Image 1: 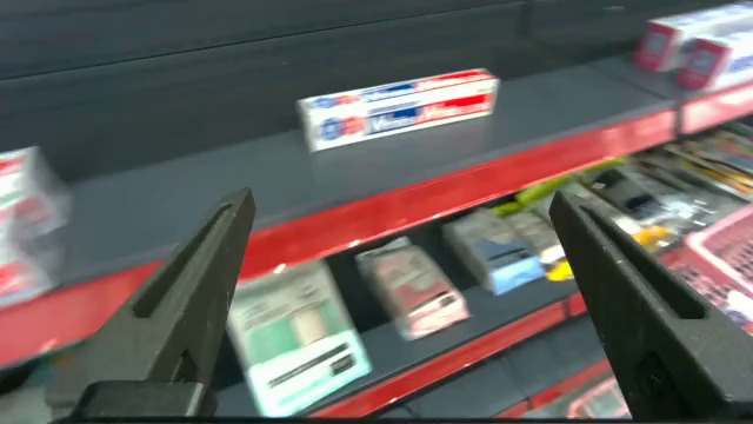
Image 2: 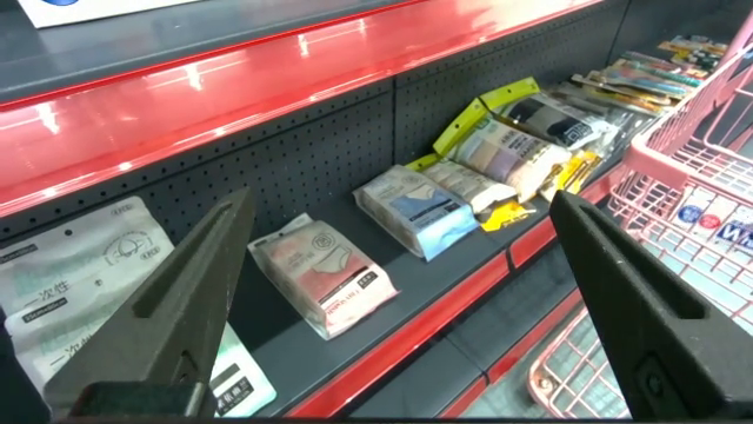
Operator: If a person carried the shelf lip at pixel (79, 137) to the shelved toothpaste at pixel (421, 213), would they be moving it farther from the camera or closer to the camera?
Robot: farther
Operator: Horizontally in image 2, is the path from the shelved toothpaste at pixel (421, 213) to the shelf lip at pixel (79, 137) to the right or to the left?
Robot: left
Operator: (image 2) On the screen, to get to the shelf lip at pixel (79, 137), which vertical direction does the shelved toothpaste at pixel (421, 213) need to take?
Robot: up
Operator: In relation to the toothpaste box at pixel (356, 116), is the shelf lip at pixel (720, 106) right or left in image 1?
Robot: right
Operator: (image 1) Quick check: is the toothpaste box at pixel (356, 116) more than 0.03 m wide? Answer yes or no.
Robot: yes
